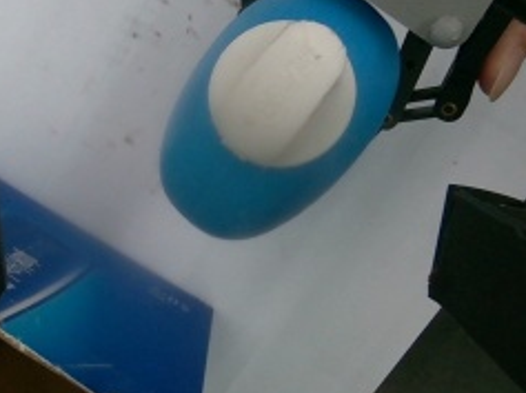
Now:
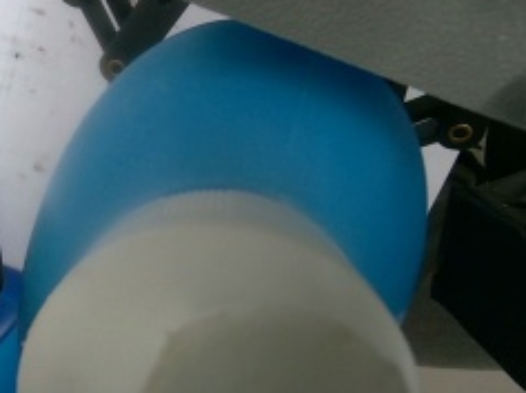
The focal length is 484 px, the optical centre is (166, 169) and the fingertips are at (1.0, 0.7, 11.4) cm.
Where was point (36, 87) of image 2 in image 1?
[145, 67]
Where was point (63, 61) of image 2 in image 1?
[175, 48]
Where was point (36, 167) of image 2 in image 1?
[127, 139]
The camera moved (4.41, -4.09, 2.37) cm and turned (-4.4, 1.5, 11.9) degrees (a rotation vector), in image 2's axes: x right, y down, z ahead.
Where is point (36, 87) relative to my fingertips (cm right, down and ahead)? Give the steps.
In image 1: (145, 67)
Lens distortion: small
Corrected for the turn = (145, 67) rotated by (4.4, -1.5, -11.9) degrees = (107, 36)
Shift in x = 107 - 36 = 71 px
Pixels from centre = 107 - 166 = -59 px
Depth = (focal length · move right - pixels from centre · move ahead) / shift = (484 · 4.41 - (-59) · 2.37) / 71 = (2134.44 - (-139.83)) / 71 = 2274.27 / 71 = 32.0 cm
Right of the camera = (x - centre x) · depth / focal length = (36 - 166) · 32.0 / 484 = -8.6 cm
Down from the camera = (y - centre y) · depth / focal length = (87 - 169) · 32.0 / 484 = -5.4 cm
Offset = (right, down, depth) - fingertips = (-8.6, -5.4, 32.0) - (1.0, 0.7, 11.4) = (-9.6, -6.1, 20.6) cm
Would the fingertips close on that exact spot? no
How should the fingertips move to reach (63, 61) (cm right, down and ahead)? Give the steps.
In image 1: (175, 48)
Lens distortion: small
Corrected for the turn = (175, 48) rotated by (4.4, -1.5, -11.9) degrees = (133, 10)
Shift in x = 133 - 63 = 70 px
Pixels from centre = 133 - 166 = -33 px
Depth = (focal length · move right - pixels from centre · move ahead) / shift = (484 · 4.41 - (-33) · 2.37) / 70 = (2134.44 - (-78.21)) / 70 = 2212.65 / 70 = 31.6 cm
Right of the camera = (x - centre x) · depth / focal length = (63 - 166) · 31.6 / 484 = -6.7 cm
Down from the camera = (y - centre y) · depth / focal length = (61 - 169) · 31.6 / 484 = -7.1 cm
Offset = (right, down, depth) - fingertips = (-6.7, -7.1, 31.6) - (1.0, 0.7, 11.4) = (-7.7, -7.8, 20.2) cm
Would the fingertips close on that exact spot? no
